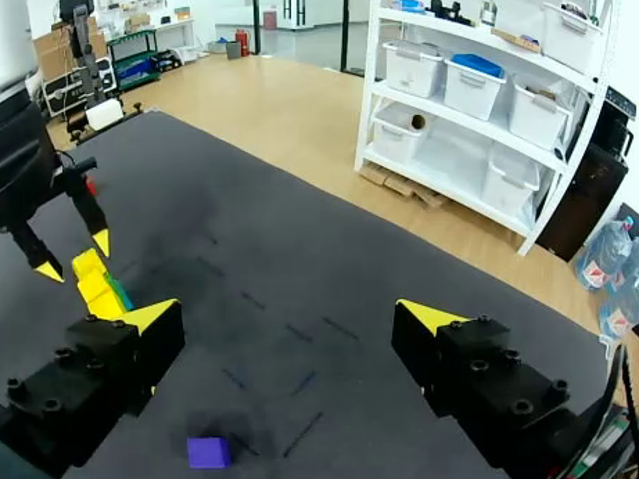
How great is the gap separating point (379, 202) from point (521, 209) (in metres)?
0.80

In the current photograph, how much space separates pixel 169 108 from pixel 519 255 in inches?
114.84

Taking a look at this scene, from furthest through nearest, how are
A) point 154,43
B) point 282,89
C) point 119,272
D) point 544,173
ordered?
1. point 154,43
2. point 282,89
3. point 544,173
4. point 119,272

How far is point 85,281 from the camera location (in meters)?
0.22

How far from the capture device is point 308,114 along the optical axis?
7.203 feet

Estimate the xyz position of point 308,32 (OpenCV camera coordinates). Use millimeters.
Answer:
(-99, -2538, 2961)

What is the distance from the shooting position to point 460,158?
5.044 feet

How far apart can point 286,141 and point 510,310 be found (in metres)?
1.82

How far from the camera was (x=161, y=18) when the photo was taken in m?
2.66

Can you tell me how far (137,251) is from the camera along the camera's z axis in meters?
0.36

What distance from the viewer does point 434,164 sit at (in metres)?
1.49

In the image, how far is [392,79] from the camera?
4.046ft

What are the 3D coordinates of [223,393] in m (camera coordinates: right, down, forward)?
(-0.091, 0.158, 0.254)

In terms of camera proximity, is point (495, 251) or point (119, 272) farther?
point (495, 251)

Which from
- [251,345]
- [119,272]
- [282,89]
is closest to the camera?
[251,345]

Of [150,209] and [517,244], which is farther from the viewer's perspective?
[517,244]

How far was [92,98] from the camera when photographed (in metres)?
1.52

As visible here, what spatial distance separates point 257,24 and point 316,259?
4088mm

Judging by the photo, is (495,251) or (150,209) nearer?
(150,209)

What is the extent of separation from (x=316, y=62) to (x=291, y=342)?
365.6cm

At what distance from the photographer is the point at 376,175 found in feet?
5.32

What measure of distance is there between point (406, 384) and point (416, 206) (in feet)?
4.48

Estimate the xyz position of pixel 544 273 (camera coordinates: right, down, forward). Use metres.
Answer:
(1.184, 0.222, 1.209)
